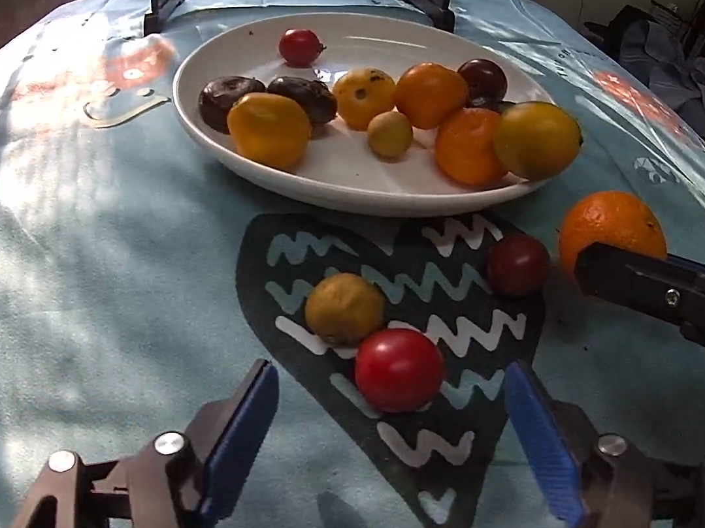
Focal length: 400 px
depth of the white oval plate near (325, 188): 0.155 meters
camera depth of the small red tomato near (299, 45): 0.267 meters
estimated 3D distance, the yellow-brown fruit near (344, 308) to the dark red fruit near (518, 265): 0.080 meters
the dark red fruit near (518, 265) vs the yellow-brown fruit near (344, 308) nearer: The yellow-brown fruit
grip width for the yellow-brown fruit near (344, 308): 0.029 meters
